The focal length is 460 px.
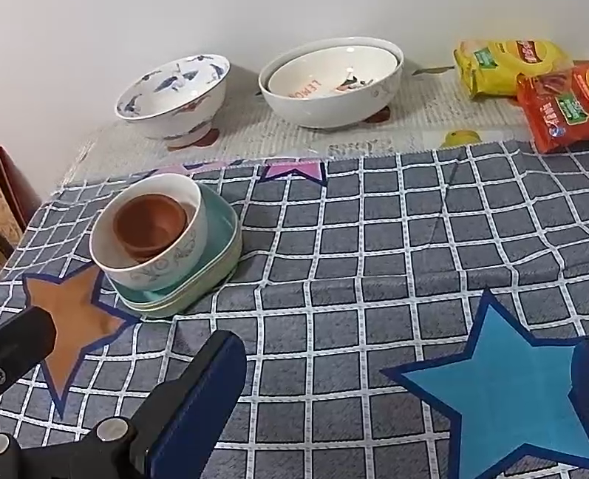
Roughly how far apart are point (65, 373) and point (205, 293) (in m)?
0.172

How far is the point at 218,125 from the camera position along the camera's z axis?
66.6 centimetres

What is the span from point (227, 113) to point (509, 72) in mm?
422

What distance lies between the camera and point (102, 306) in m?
0.447

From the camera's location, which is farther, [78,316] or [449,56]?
[449,56]

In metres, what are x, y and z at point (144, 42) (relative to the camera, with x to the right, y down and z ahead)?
(-0.265, -0.313, 0.680)

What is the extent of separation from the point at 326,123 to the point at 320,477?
15.96 inches

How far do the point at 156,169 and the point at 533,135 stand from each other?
48.3 cm

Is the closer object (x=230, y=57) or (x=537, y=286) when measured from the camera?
(x=537, y=286)

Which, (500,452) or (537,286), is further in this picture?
(537,286)

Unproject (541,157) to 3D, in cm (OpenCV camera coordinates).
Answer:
(27.3, -9.2, 44.9)

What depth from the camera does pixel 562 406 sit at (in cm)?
26.5

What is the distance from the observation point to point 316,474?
0.287m

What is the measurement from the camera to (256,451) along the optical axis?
30.9 centimetres

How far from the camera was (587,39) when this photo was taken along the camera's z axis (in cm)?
58.2

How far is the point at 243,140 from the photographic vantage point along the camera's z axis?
2.016 feet

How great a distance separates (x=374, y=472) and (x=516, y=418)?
4.16 inches

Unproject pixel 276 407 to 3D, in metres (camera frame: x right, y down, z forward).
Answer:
(-0.019, 0.127, 0.332)

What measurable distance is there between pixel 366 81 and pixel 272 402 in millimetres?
473

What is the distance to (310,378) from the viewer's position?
343mm

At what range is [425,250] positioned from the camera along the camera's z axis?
0.402 metres

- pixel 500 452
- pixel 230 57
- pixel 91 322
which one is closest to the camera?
pixel 500 452

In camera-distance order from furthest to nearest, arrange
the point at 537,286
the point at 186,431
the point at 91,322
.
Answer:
the point at 91,322
the point at 537,286
the point at 186,431
